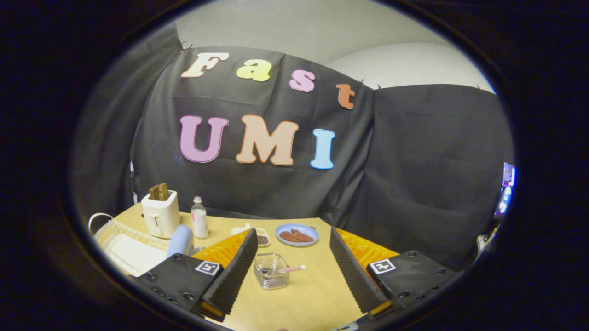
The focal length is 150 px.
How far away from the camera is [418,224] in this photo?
0.643 m

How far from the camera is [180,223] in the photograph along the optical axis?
0.523 metres

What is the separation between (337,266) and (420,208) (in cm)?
66.5

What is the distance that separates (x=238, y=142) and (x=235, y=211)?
0.506 meters

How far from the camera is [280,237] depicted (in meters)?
0.587

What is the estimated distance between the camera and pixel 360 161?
42.77 inches

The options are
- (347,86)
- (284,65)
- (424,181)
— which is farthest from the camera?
(347,86)

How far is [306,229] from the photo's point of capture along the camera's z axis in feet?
2.339

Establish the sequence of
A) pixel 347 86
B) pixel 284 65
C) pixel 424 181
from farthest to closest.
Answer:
pixel 347 86 → pixel 284 65 → pixel 424 181

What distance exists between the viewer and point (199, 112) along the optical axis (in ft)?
2.244

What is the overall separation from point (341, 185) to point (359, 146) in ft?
1.218

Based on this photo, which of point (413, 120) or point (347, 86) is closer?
point (413, 120)

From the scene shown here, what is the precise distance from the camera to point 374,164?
1045 millimetres

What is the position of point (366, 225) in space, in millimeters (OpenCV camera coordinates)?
(521, 464, 971)

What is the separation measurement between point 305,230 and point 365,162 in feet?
2.537

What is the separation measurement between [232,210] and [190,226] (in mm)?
370

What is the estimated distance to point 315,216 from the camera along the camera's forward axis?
1.032 meters

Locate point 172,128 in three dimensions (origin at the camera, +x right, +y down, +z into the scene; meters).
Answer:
(-0.743, -0.300, 0.631)

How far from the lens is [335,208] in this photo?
3.534 ft

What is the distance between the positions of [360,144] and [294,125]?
0.557 meters

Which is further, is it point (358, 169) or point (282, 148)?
point (358, 169)

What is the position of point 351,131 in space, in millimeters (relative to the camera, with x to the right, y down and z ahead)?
(416, -354, 1058)

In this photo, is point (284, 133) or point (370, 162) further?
point (370, 162)
